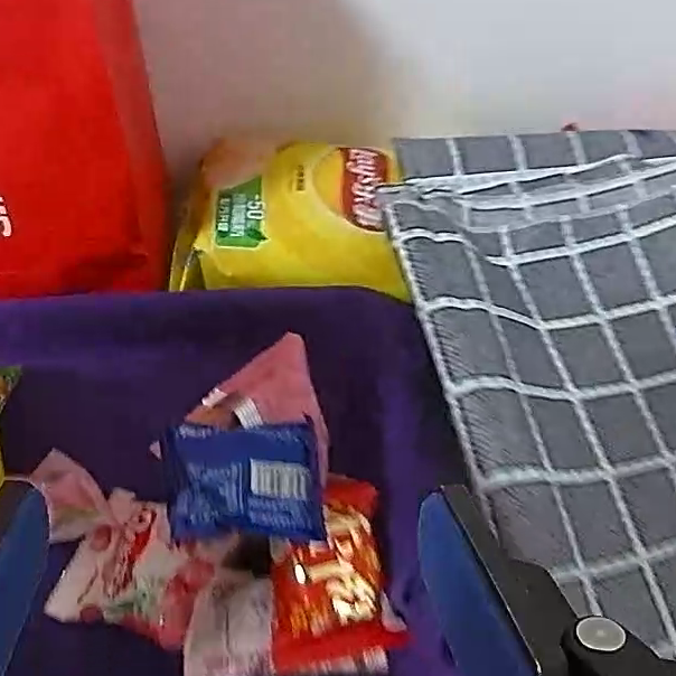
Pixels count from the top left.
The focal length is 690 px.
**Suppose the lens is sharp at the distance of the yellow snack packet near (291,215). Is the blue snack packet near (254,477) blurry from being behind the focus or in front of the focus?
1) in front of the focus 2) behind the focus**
1)

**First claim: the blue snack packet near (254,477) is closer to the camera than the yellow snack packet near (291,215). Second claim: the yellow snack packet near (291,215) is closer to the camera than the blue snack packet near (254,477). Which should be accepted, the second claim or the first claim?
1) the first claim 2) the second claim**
1)

